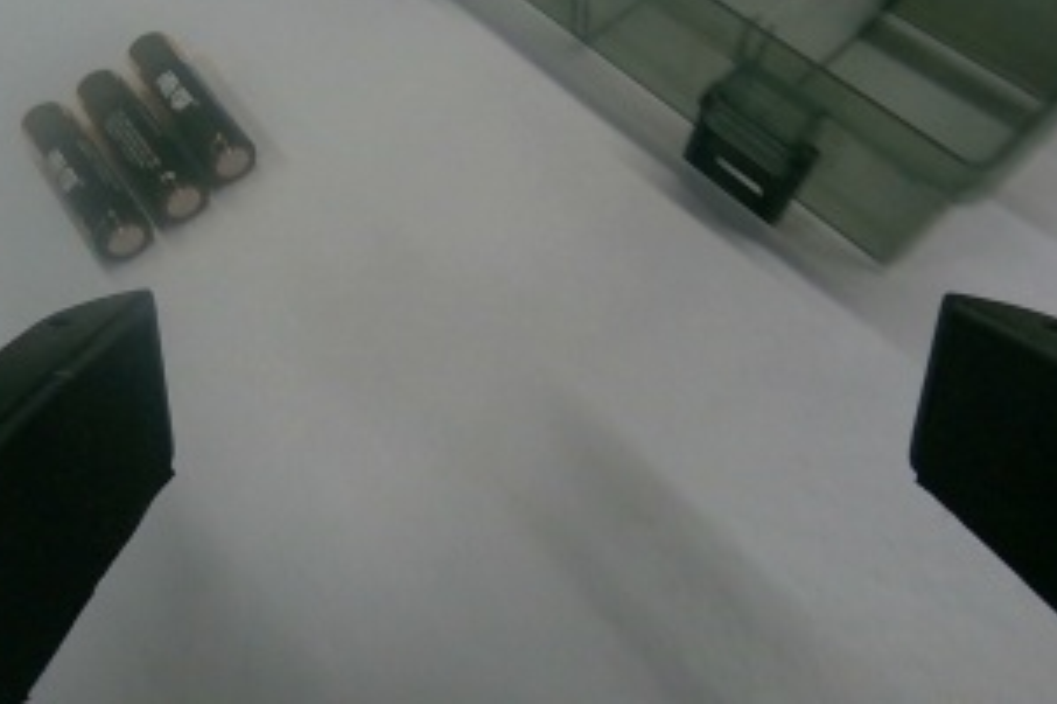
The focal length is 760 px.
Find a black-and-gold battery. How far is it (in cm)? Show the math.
Pixel: (152, 162)
Endpoints: (117, 163), (161, 130)
Span in pixels = √((161 - 117)² + (163 - 130)²) = 55 px
Real span ≈ 1.4 cm
Distance = focal length · real span / span in pixels = 760 · 1.4 / 55 = 19.3 cm
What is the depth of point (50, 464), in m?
0.068
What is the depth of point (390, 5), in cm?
22.1
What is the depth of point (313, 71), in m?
0.212
